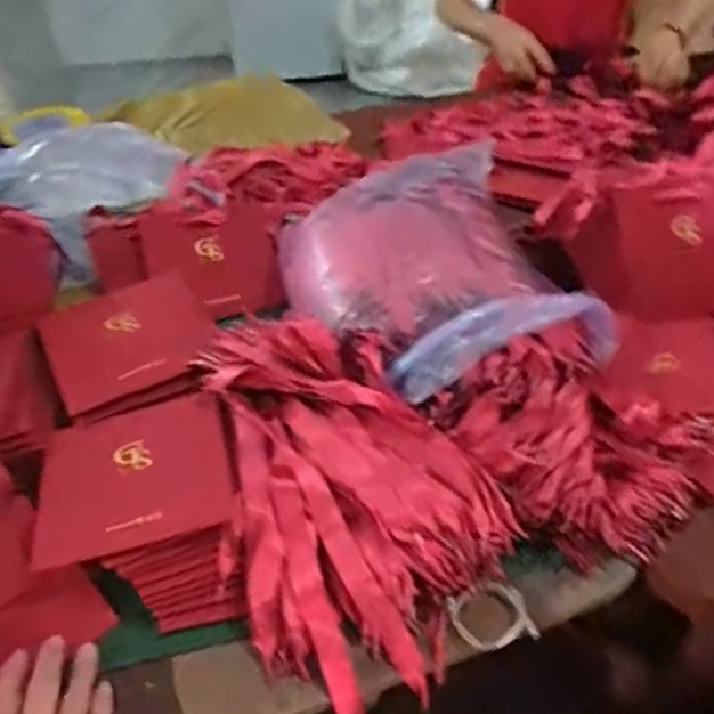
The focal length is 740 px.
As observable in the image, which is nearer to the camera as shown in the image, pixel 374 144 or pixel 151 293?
pixel 151 293

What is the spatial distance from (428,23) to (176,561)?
1832 mm

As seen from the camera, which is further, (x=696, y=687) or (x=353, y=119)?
(x=353, y=119)

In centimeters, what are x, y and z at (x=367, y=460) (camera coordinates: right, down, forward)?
(0.8, 7.7, 55.3)

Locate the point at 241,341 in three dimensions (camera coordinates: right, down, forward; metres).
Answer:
(-0.097, -0.013, 0.621)

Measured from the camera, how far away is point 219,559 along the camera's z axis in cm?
51.7

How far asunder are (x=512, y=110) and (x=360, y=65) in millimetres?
1045

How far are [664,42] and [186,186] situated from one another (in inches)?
30.80

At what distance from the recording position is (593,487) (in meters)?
0.553

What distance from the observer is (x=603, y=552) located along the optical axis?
21.33 inches

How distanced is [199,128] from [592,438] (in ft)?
2.409

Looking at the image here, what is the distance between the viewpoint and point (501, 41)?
1.243m

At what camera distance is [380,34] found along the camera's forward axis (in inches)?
79.18

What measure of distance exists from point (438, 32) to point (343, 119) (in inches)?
41.17

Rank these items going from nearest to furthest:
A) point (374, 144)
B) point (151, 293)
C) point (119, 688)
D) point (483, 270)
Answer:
1. point (119, 688)
2. point (483, 270)
3. point (151, 293)
4. point (374, 144)

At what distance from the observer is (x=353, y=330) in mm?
616

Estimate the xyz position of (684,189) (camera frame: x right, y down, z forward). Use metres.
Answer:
(0.324, -0.165, 0.728)

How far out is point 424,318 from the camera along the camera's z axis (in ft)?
2.022

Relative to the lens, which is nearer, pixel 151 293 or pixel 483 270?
pixel 483 270

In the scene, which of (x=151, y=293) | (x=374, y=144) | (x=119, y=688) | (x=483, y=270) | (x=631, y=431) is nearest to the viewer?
(x=119, y=688)

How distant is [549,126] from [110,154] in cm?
57.0

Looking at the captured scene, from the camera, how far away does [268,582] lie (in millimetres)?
507

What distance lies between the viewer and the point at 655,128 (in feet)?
3.414
